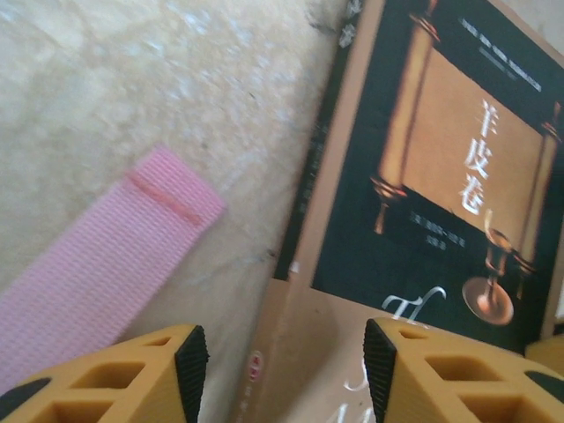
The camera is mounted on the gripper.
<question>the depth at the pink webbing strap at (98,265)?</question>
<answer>8 centimetres</answer>
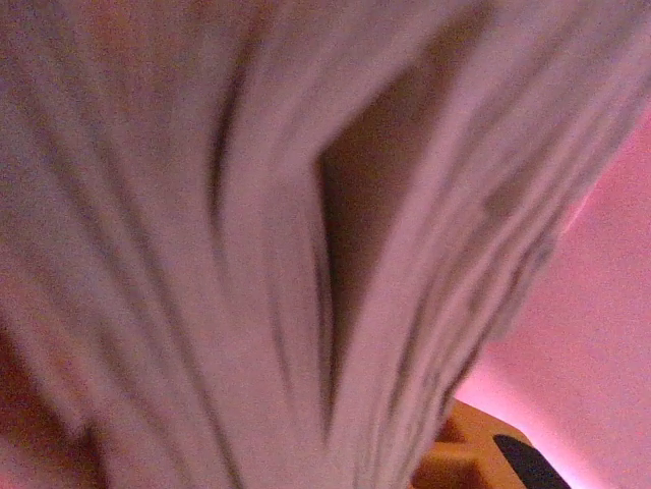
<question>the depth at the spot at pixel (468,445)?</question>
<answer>6 centimetres</answer>
